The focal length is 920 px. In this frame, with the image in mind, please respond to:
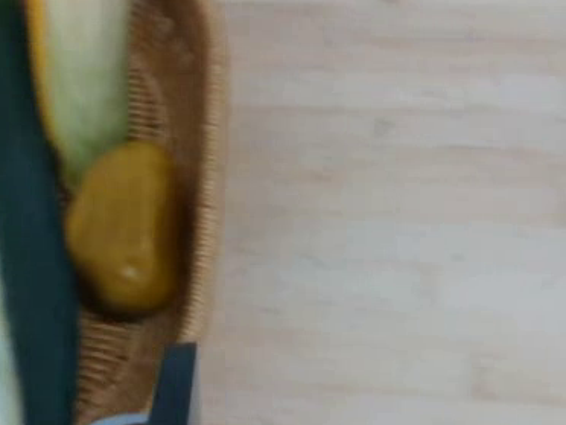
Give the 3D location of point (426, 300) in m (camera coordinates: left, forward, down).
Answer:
(-0.077, 0.493, 0.047)

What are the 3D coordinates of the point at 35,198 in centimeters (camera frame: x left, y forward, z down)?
(12.8, 47.5, -0.7)

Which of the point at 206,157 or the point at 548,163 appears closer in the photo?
the point at 206,157

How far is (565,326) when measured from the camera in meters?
0.482

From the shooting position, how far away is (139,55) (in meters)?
0.565

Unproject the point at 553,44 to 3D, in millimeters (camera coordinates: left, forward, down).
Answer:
(-157, 553, -97)

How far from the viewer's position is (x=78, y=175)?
507 millimetres

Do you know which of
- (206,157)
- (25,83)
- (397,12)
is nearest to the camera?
(206,157)

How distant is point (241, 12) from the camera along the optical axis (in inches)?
22.74

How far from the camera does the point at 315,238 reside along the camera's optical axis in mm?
512

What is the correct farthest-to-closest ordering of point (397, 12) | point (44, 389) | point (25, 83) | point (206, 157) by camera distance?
point (397, 12)
point (25, 83)
point (206, 157)
point (44, 389)

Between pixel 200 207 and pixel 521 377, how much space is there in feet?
0.608

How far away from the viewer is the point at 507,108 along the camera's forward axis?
53.7cm

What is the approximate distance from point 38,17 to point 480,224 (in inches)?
10.23

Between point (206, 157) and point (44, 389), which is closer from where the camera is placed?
point (44, 389)

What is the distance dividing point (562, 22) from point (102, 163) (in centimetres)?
28.3

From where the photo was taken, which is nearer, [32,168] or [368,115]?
[32,168]

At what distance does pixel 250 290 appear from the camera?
0.501 m

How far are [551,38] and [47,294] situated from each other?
32.6 cm

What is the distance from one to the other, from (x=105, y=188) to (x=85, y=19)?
0.089m

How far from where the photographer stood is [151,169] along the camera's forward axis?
474 millimetres

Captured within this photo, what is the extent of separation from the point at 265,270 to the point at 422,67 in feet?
0.510

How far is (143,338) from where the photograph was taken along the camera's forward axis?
1.604 ft
